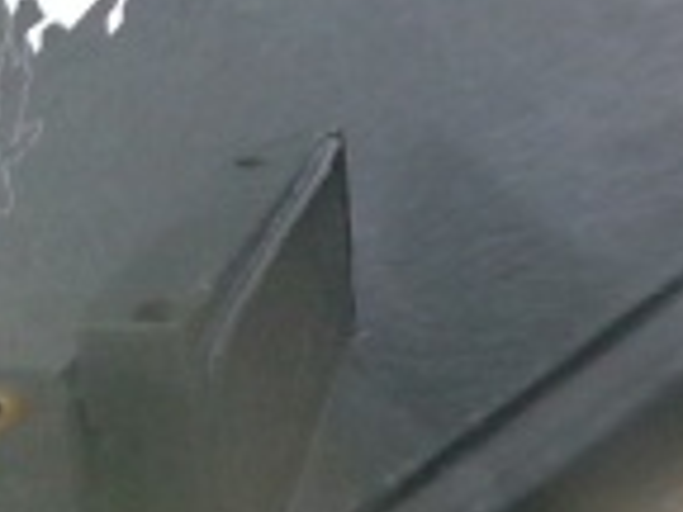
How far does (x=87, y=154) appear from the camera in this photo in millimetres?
144

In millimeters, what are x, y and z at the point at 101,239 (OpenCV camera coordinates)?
(-26, -2, 128)

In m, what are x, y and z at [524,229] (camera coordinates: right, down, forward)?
(0.021, -0.003, 0.121)

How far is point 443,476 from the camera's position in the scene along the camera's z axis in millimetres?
111

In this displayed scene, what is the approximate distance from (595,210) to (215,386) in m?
0.062

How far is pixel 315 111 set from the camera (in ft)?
0.418

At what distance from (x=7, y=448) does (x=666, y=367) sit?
70mm

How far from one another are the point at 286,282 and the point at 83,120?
71mm

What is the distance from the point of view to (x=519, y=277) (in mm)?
119

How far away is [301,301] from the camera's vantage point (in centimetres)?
8.7

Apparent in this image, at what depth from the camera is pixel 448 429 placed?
10.7 cm

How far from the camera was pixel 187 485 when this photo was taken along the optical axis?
7.2 cm

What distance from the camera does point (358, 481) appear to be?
104mm

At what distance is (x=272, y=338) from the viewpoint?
0.081 meters

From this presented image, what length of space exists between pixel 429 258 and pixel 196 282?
44 mm

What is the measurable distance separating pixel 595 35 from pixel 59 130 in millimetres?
72

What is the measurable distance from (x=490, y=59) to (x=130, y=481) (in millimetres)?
76

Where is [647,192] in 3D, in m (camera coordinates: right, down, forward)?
(0.036, -0.007, 0.117)
